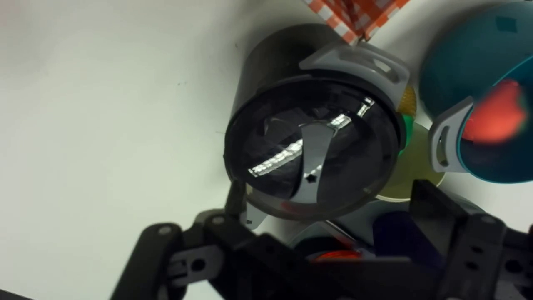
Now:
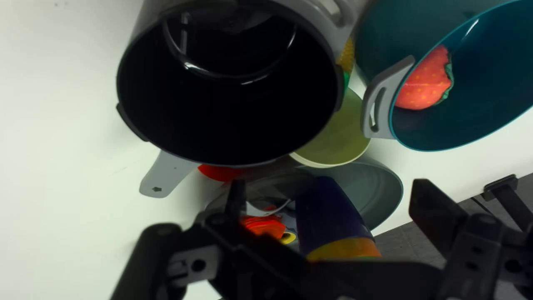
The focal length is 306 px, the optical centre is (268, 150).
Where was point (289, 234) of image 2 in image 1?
hidden
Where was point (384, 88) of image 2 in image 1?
[448, 126]
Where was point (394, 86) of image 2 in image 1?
[458, 124]
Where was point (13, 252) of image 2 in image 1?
hidden
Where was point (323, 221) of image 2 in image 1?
[404, 256]
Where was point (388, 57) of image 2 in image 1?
[451, 98]
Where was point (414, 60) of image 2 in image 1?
[473, 100]
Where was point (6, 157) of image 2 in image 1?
[135, 198]
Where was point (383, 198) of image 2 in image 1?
hidden
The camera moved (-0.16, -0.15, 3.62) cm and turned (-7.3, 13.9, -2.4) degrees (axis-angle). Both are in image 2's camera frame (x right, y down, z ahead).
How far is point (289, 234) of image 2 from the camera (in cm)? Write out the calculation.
Match in image 1: hidden, so can't triangulate
Estimated depth ≈ 38.1 cm
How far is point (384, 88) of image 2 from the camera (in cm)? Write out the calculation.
Match in image 1: (448, 126)
Lens distortion: small
With the camera's turn undone = (448, 126) rotated by (7.3, -13.9, 2.4) degrees = (362, 96)
Parallax in x = 362 − 384 = -22 px
Pixels from centre = 362 − 268 = 94 px
Depth = (focal length × move right − pixels from centre × move ahead) ÷ parallax = (306 × (-0.16) − 94 × 3.62) ÷ (-22) = (-48.96 − 340.28) ÷ (-22) = -389.24 ÷ (-22) = 17.7 cm
